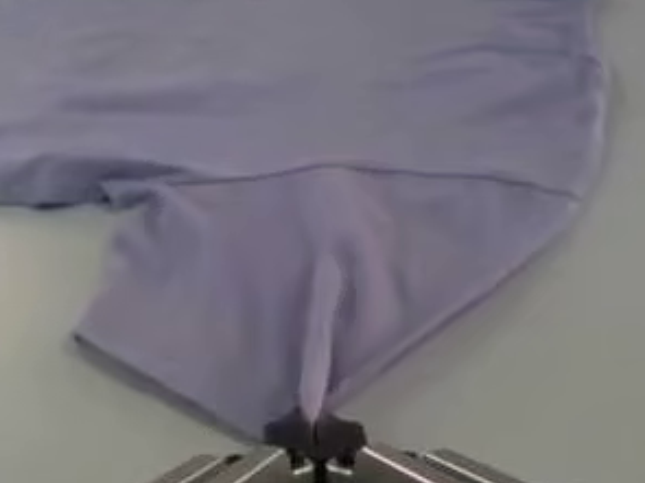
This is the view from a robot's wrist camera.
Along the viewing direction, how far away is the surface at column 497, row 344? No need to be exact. 26 cm
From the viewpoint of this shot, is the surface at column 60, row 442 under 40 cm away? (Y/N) Y
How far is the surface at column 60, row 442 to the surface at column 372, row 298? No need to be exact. 13 cm
